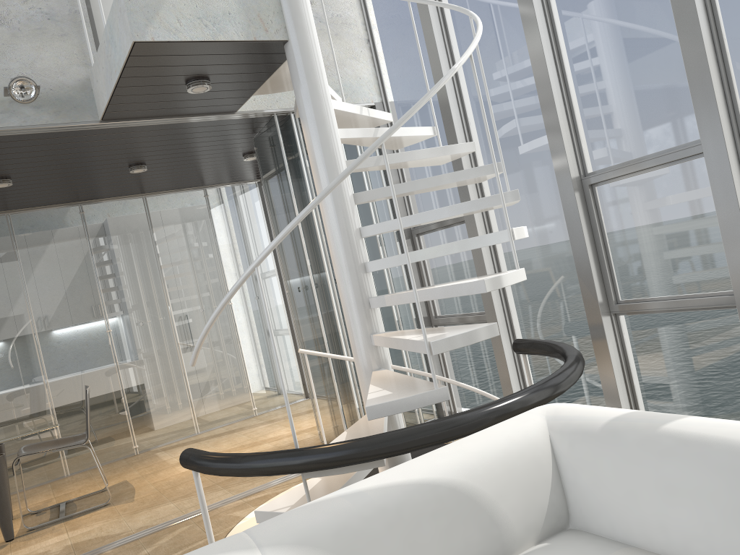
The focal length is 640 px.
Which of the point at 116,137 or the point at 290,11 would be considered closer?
the point at 290,11

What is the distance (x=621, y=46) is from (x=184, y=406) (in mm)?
5588

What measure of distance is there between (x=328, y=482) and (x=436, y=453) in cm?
113

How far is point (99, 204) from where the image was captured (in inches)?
266

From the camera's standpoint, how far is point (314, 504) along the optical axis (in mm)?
1885

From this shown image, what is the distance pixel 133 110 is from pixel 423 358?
2902 millimetres

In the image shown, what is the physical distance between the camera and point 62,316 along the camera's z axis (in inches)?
255

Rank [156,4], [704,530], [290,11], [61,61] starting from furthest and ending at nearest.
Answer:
[61,61] > [290,11] > [156,4] > [704,530]

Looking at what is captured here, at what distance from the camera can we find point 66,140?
14.7 ft

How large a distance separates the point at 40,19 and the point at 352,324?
2821 mm

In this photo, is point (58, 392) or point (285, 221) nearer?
point (285, 221)

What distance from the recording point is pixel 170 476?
5488 millimetres

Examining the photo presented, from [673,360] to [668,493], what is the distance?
1909 mm

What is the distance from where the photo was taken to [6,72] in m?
3.98

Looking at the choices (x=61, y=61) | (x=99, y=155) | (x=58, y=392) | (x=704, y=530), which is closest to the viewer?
(x=704, y=530)

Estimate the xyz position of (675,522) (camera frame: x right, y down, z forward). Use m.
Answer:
(0.86, 0.69, 1.80)

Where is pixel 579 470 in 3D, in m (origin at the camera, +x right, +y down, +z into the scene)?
(0.69, 0.63, 2.10)

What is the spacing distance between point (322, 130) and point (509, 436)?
2071 millimetres

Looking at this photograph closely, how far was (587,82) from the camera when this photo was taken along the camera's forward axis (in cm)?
366

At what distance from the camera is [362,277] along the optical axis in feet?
11.7

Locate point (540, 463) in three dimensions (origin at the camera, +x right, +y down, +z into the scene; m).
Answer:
(0.57, 0.62, 2.14)

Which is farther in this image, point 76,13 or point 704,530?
point 76,13

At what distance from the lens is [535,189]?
164 inches
